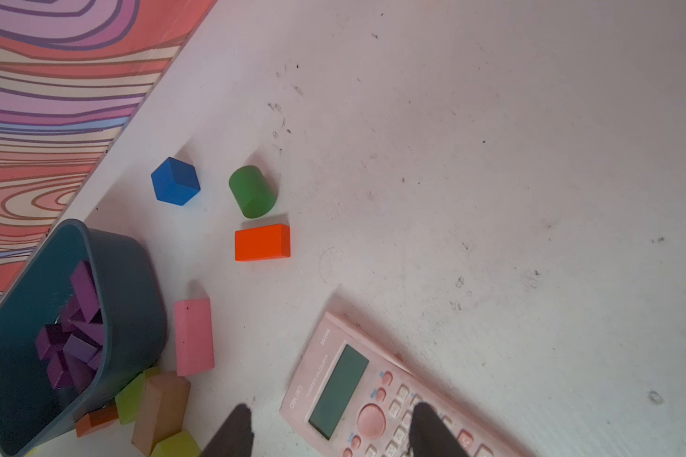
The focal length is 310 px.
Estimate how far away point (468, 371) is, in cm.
19.6
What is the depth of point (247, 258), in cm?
27.1
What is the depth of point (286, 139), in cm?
27.9
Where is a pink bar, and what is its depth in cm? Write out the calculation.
Pixel: (192, 336)
Edge pixels: (175, 336), (212, 335)
Span in the image = sqrt((212 - 175)^2 + (336 - 335)^2) = 37 px
Physical span: about 3.2 cm
Depth = focal length * physical span / span in the image = 310 * 3.2 / 37 = 26.8 cm
